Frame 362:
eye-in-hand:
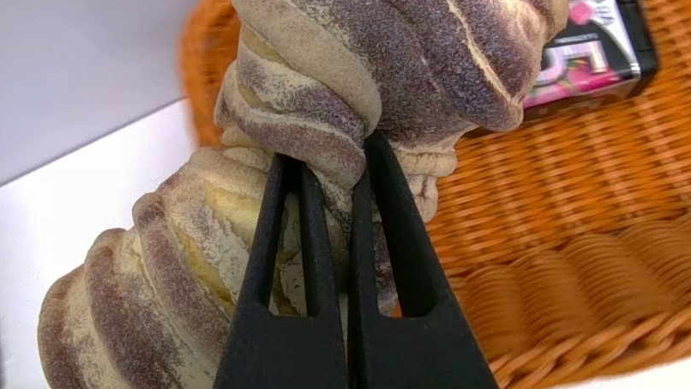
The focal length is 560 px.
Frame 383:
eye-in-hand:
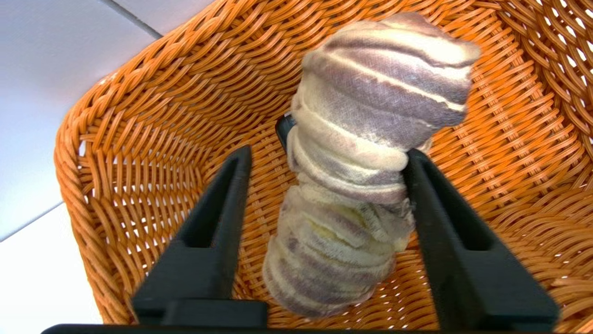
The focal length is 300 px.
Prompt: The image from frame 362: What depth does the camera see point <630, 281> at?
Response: 215 mm

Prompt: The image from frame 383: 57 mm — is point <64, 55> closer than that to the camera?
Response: no

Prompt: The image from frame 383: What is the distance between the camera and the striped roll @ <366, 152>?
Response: 105 mm

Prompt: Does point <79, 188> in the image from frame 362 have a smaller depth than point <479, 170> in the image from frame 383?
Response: no

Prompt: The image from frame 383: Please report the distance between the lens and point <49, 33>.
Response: 123 mm

